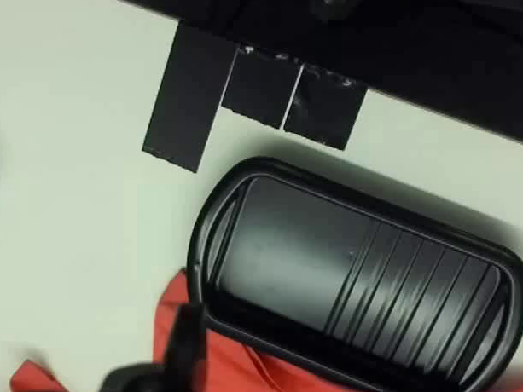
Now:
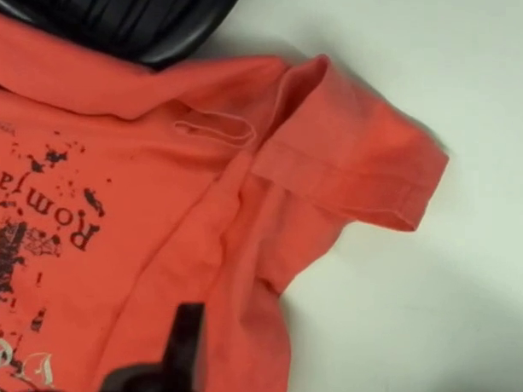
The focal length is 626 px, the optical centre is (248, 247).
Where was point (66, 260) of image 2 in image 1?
out of view
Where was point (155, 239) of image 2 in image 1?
out of view
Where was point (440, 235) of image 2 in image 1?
out of view
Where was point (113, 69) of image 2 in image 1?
out of view
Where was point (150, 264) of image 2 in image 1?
out of view
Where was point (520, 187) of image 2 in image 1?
out of view
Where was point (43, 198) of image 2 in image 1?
out of view
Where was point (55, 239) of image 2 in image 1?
out of view
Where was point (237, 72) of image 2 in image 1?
out of view
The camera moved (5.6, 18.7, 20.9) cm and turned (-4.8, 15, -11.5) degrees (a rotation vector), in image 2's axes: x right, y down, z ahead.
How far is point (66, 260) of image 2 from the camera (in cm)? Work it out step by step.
Same point in image 1: out of view, so can't triangulate
Depth by eye ≈ 37.4 cm
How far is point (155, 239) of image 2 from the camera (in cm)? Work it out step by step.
Same point in image 1: out of view, so can't triangulate
Depth by eye ≈ 36.6 cm
